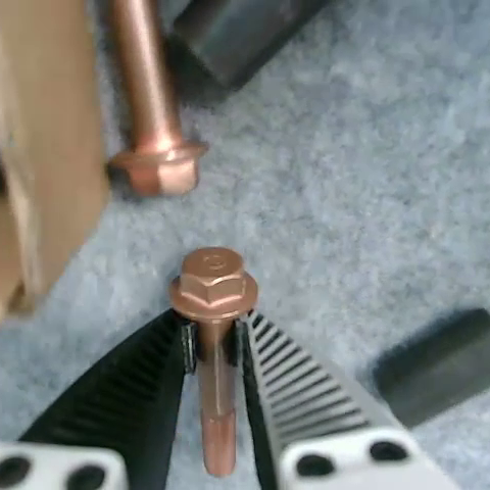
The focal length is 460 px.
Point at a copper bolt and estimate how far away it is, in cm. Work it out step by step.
Position in the image: (161, 165)
Edges: (158, 193), (160, 33)
Apparent size = √((160 − 158)² + (193 − 33)²) = 160 px
Physical size ≈ 3.2 cm
Depth = focal length × physical size ÷ apparent size = 460 × 3.2 ÷ 160 = 9.2 cm
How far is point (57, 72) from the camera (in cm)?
7.7
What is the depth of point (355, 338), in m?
0.131
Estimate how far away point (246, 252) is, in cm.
12.1
